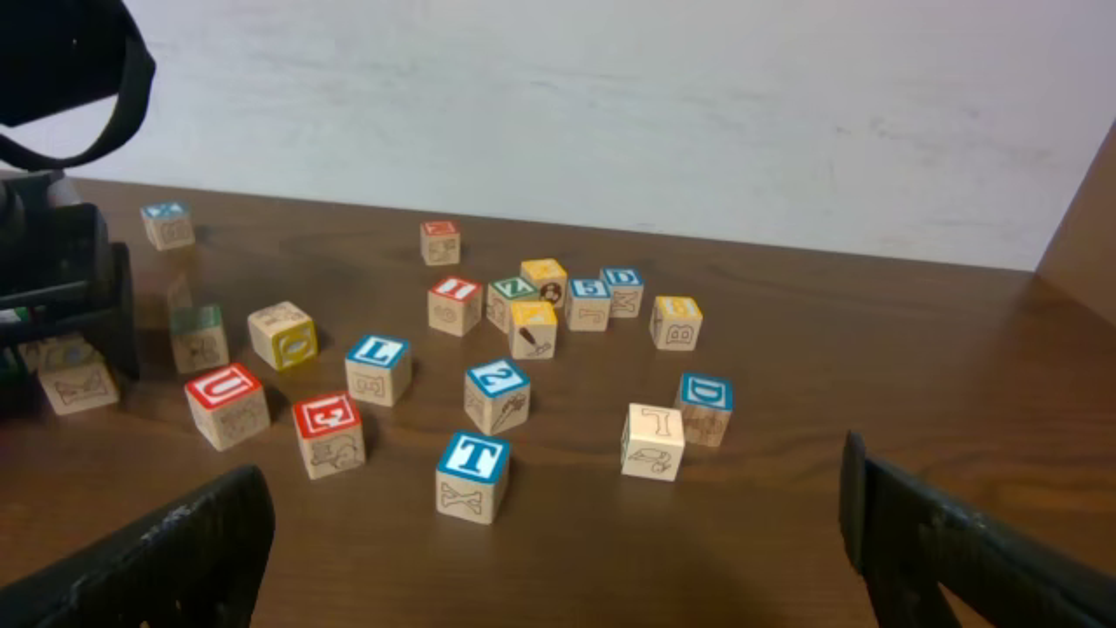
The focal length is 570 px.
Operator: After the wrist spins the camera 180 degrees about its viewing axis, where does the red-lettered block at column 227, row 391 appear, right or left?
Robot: right
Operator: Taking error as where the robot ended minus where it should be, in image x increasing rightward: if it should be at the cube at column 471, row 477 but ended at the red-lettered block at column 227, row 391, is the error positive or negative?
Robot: negative
